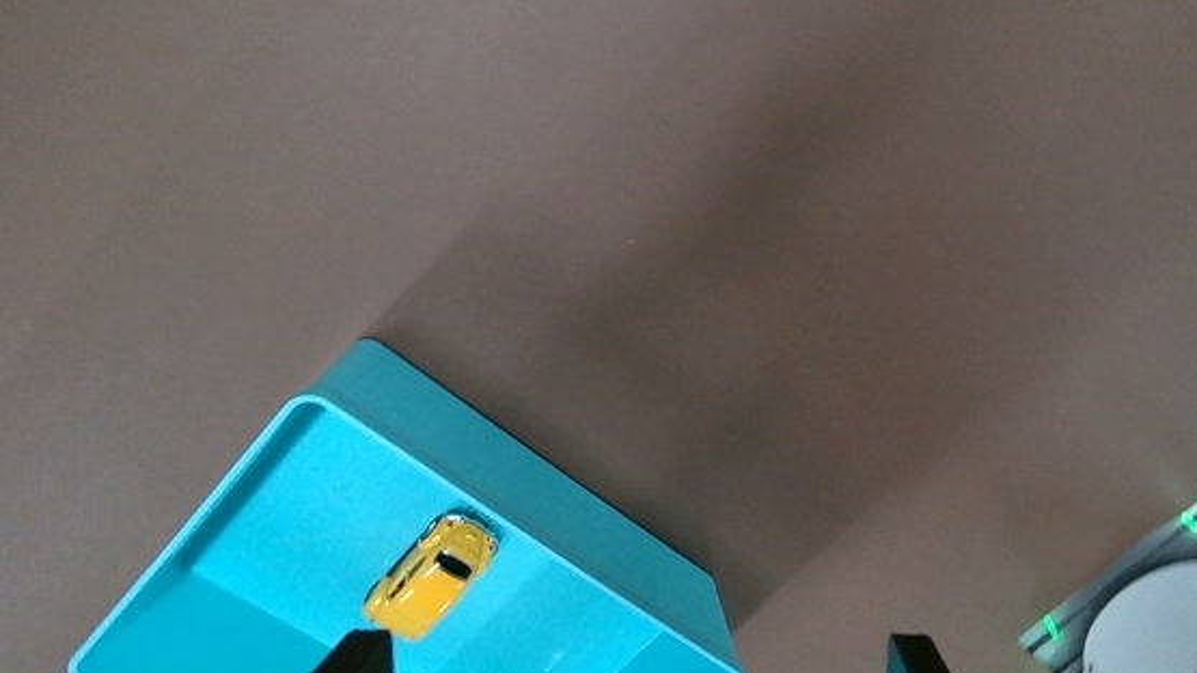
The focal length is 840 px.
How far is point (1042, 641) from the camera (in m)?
0.661
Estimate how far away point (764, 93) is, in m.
0.475
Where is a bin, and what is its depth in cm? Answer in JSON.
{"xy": [628, 551], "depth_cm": 53.3}
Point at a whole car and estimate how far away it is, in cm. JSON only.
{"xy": [432, 574], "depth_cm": 53.3}
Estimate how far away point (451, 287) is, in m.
0.502
